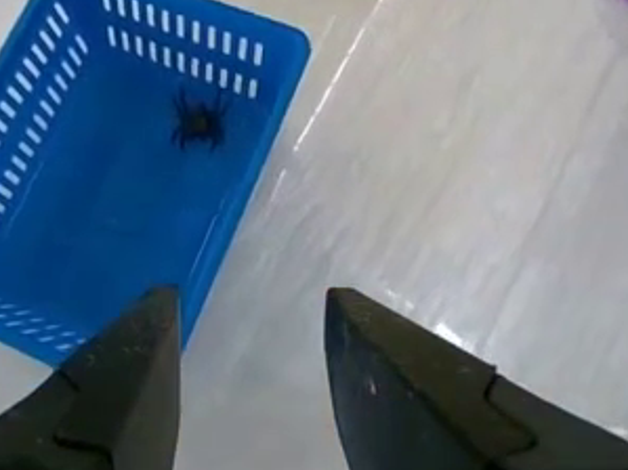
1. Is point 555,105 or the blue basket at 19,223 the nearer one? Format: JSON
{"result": "blue basket at 19,223"}
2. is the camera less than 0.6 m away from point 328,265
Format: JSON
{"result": true}
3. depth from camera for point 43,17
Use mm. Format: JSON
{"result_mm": 262}
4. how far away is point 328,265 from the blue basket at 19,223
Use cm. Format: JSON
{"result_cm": 13.8}
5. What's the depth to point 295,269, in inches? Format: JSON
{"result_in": 11.9}
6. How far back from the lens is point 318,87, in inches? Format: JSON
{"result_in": 12.7}
